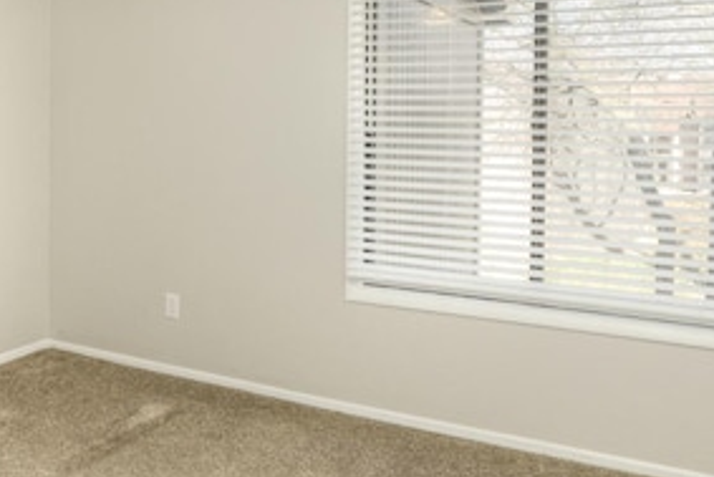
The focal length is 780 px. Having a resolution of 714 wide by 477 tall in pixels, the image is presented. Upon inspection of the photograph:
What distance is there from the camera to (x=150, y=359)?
13.5 feet

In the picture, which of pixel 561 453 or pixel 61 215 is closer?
pixel 561 453

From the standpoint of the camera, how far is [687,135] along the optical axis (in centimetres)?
300

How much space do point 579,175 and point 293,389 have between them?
165 centimetres

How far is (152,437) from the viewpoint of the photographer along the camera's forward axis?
10.9 ft

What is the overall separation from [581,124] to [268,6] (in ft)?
4.94

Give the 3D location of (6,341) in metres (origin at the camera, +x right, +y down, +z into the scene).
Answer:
(-1.91, 0.56, 4.15)

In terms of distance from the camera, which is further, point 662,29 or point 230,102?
point 230,102

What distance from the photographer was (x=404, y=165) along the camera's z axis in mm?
3483

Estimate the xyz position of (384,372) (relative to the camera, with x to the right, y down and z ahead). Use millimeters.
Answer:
(107, 579, 3612)

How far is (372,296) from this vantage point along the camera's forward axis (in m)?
3.58

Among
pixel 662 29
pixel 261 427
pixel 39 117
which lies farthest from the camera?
pixel 39 117

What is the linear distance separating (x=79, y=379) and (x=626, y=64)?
9.59 ft

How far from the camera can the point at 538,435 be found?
11.1 ft

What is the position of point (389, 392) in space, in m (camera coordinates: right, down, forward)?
(0.13, 0.67, 3.62)

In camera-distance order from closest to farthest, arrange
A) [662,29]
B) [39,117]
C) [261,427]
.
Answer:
[662,29] → [261,427] → [39,117]

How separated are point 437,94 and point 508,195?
1.70 ft

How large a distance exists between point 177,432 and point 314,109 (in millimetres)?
1527

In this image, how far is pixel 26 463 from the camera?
301 centimetres

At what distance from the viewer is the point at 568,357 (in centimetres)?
327

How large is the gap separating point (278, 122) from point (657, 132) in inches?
63.4

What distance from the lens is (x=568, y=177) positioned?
318cm

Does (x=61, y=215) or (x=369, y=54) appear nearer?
(x=369, y=54)
